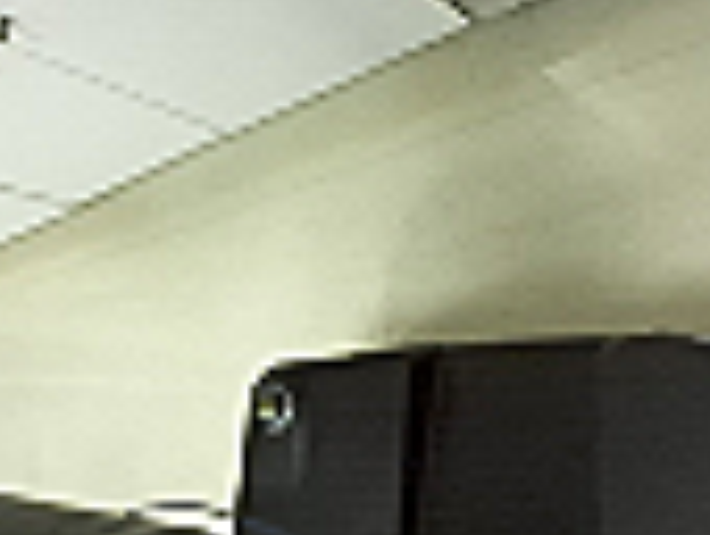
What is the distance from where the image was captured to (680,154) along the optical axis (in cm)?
92.5

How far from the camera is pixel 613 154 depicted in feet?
3.19

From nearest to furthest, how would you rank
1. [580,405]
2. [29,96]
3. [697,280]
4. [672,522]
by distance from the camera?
1. [672,522]
2. [580,405]
3. [697,280]
4. [29,96]

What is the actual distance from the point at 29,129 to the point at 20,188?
28.6cm

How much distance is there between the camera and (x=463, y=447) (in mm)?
766

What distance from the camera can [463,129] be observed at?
3.650 ft

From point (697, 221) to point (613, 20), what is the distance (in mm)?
289

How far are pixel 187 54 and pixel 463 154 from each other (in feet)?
1.36

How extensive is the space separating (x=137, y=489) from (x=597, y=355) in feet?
3.32

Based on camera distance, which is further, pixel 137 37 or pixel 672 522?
pixel 137 37

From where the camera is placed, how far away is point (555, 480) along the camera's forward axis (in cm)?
69.7

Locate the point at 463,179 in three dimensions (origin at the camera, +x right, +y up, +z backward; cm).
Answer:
(15.4, 12.6, -109.8)

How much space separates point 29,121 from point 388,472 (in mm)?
831

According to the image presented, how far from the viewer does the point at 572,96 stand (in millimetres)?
1019

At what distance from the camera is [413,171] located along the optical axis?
3.792ft

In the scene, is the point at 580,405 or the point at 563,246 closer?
the point at 580,405

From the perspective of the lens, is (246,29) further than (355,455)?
Yes

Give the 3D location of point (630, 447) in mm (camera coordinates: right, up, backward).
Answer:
(220, -145, -628)

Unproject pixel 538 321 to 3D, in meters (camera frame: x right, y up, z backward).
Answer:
(0.234, -0.070, -0.992)

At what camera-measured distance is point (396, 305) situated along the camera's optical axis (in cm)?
113.2

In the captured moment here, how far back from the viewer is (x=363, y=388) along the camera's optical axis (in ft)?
2.68

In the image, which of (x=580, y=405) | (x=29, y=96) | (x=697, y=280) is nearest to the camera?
(x=580, y=405)

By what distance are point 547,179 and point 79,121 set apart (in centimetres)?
73.3
